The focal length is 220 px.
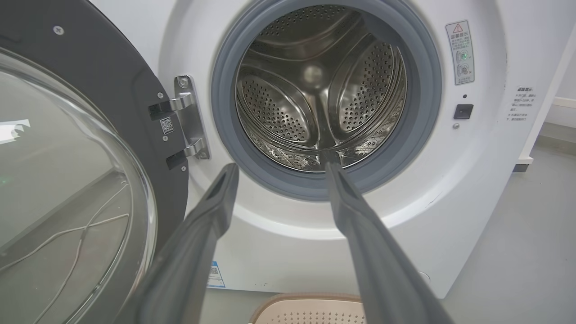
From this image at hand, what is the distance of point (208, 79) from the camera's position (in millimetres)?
331

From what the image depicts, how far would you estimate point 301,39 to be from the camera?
60.8 centimetres

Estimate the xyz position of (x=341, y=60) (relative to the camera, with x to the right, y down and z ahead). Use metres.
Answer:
(0.156, -0.277, 0.635)

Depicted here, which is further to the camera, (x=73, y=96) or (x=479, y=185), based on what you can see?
(x=479, y=185)

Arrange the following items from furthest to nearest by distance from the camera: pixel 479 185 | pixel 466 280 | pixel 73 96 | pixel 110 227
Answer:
pixel 466 280 > pixel 479 185 > pixel 110 227 > pixel 73 96

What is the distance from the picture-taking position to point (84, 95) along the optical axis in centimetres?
21.3

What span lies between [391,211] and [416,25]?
30.1 cm

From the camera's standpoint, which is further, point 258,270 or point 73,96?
point 258,270

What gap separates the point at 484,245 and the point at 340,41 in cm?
74.4

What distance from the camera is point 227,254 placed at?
489 millimetres

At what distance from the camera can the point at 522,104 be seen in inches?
11.16

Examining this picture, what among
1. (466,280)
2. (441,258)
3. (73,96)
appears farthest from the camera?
(466,280)

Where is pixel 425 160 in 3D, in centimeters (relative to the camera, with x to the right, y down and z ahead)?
(22.6, 0.7, 35.9)

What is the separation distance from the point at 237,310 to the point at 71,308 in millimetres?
388

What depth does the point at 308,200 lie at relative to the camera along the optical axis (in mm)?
416

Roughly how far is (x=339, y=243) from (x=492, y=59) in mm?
375

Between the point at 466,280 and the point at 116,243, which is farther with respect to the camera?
the point at 466,280

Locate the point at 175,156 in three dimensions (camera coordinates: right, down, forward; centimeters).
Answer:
(-16.3, -0.1, 32.7)

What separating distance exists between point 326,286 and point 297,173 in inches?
11.17

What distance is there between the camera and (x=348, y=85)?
0.670 meters

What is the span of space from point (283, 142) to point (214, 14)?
1.667ft

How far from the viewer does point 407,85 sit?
0.337m

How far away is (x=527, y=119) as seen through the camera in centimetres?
29.3
